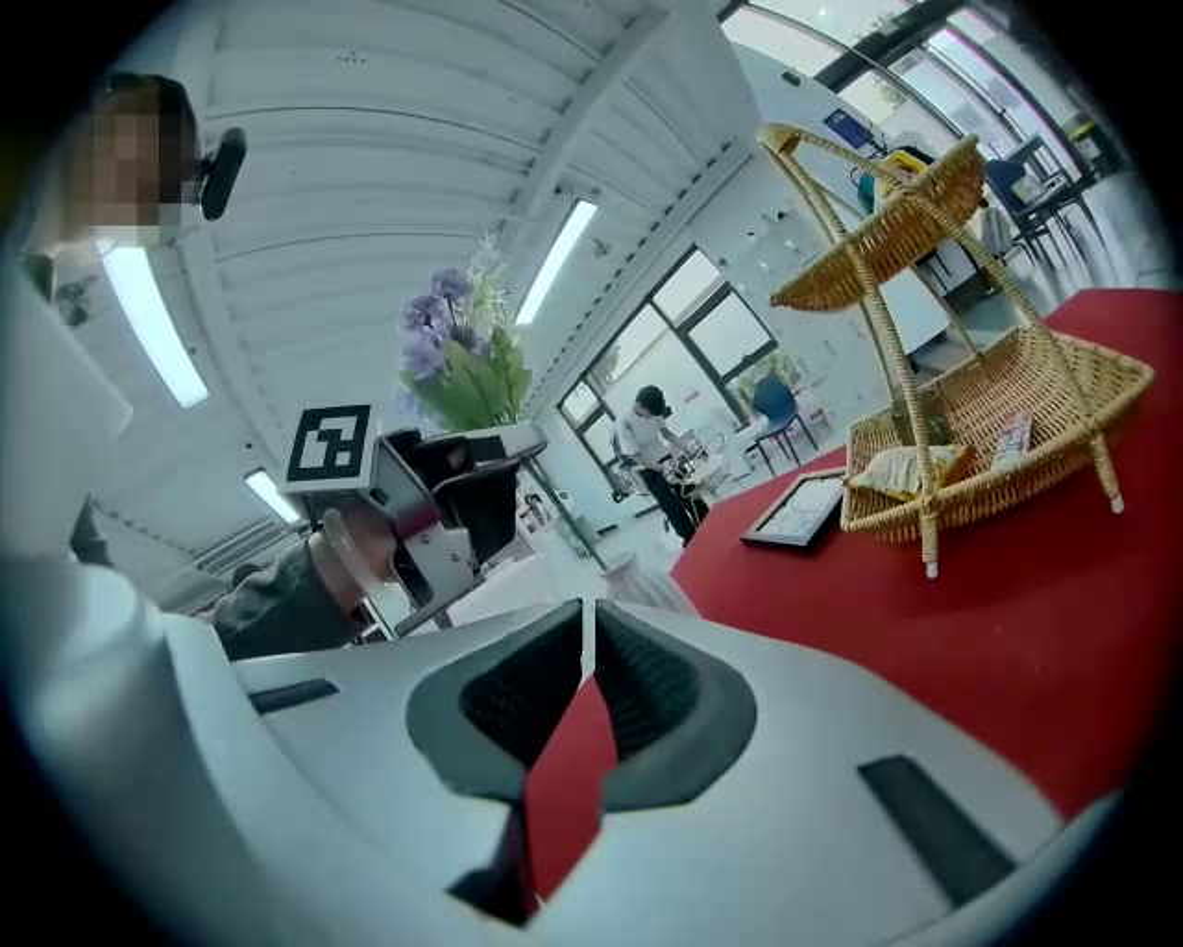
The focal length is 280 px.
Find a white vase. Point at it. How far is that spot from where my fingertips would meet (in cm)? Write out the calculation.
Where the fingertips would meet: at (575, 600), depth ~ 10.7 cm
White vase: at (634, 583), depth ~ 20.1 cm
Forward = object depth - fingertip depth = 20.1 - 10.7 = 9.4 cm
Right of the fingertips ~ 3.9 cm
Down from the fingertips ~ 3.4 cm
Total distance = sqrt(forward**2 + right**2 + down**2) = sqrt(9.4**2 + 3.9**2 + 3.4**2) = 10.7 cm
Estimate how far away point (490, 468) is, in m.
0.19
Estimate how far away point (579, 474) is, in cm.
469.9
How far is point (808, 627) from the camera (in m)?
0.16
